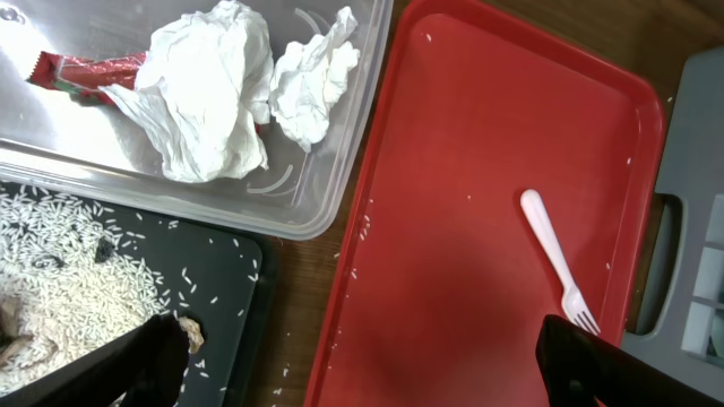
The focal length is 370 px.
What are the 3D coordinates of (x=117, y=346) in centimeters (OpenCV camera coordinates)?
(-4.9, 2.8, 7.3)

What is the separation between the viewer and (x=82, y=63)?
22.9 cm

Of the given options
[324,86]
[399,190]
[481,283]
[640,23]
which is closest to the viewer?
[324,86]

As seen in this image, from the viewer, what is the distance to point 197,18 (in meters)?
0.224

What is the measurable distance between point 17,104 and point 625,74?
501 millimetres

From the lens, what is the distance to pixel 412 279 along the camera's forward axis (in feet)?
1.025

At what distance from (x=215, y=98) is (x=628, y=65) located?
1.335ft

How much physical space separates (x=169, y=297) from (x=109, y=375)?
0.706ft

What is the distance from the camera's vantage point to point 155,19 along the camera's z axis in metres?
0.255

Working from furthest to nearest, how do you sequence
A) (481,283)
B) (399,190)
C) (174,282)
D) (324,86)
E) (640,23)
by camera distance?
(640,23) → (481,283) → (399,190) → (174,282) → (324,86)

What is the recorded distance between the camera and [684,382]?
1.059ft

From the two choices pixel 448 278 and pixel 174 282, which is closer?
pixel 174 282

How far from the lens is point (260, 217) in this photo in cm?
27.4

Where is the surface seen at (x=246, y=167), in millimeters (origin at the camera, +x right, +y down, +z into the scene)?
(-83, -26, 261)

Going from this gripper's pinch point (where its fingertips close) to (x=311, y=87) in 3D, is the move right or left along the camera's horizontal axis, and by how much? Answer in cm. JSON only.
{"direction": "left", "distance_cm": 3.1}

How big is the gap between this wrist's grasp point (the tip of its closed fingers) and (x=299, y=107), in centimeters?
18.7

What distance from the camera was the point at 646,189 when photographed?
14.53 inches

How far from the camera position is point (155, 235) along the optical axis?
258 mm

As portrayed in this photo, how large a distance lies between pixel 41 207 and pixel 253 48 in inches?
6.88

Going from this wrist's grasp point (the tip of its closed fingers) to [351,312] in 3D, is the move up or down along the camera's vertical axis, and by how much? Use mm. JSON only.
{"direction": "down", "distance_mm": 54}

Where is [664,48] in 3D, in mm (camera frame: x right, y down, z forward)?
(327, -170, 393)

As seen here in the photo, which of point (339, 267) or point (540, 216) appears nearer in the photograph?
point (339, 267)

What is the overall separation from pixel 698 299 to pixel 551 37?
0.275 meters

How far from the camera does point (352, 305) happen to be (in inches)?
11.74

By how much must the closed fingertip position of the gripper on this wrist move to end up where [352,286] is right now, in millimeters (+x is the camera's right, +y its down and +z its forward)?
(-7, 32, 203)

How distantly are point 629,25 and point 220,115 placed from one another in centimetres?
41.9

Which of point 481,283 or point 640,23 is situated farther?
point 640,23
